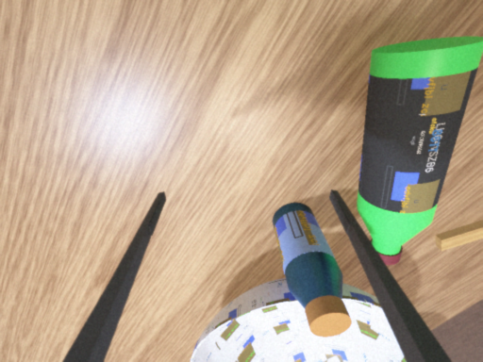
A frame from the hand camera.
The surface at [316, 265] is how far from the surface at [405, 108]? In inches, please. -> 5.0
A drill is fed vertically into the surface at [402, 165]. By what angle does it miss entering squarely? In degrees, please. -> 33
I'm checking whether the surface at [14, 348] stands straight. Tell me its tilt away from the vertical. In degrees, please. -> 90
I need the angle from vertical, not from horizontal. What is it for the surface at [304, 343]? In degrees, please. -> 53
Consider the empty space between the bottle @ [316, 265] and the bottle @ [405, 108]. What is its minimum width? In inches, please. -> 1.5
